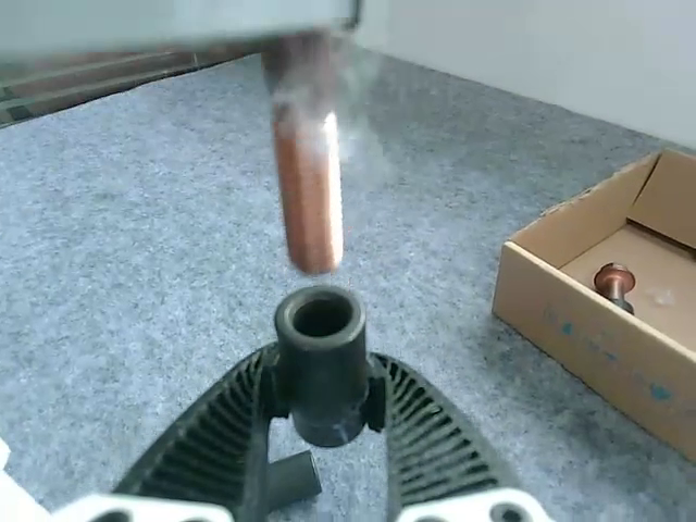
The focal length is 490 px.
**Question:** How wide do my fingers need to spread to hold the dark sleeve (centimetres)? Just the number.
**Answer:** 1.8

**Question:** Guess how far the dark sleeve is from the lens. Answer in centimetres. Just the number.
**Answer:** 9.7

